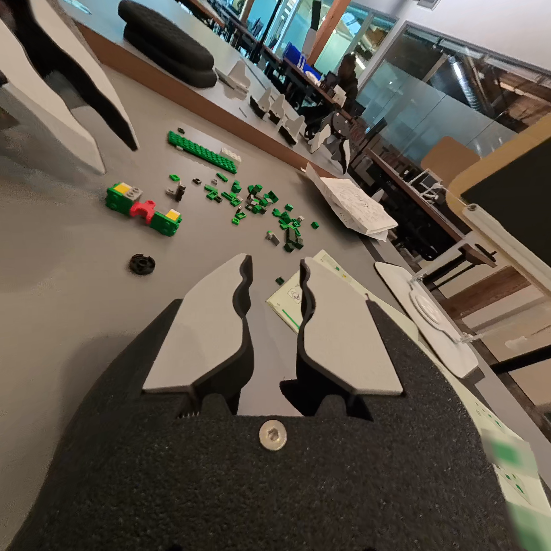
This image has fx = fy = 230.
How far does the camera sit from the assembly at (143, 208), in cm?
Maybe 18.6cm.

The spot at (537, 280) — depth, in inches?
Approximately 12.2in.

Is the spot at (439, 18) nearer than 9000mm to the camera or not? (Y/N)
Y

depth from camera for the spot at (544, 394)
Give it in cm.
It's roughly 256.2cm from the lens.

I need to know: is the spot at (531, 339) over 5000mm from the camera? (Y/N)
N

